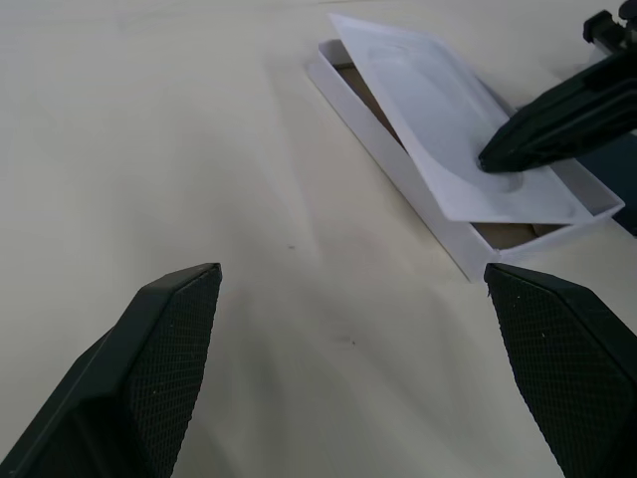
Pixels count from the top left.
Do you think the point at (168, 373) or the point at (468, 80) is closer to the camera?
=> The point at (168, 373), by the look of it.
What's the depth to the point at (240, 443), in inches?
=> 4 inches from the camera.
Is the point at (603, 427) nearer the camera than the point at (533, 239) is?
=> yes
What depth does the camera see the point at (293, 237) at, in inches?
=> 6 inches or so.
